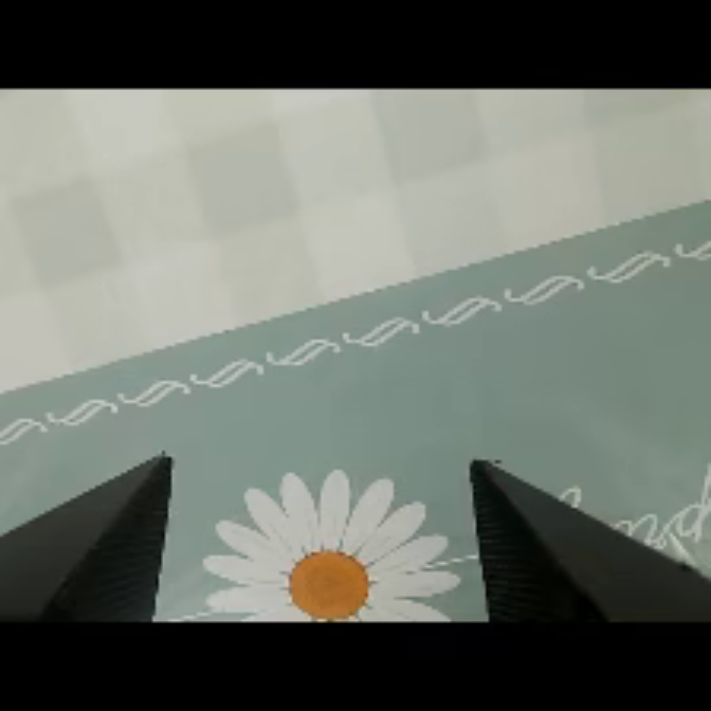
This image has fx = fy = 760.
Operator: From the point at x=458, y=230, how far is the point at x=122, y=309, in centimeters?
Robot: 14.8
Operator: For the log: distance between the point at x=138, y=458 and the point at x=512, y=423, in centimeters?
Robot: 17.0
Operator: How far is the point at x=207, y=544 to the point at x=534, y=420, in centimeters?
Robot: 16.2
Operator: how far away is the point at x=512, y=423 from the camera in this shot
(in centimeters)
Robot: 33.7
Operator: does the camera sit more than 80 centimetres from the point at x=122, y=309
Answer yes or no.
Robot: No
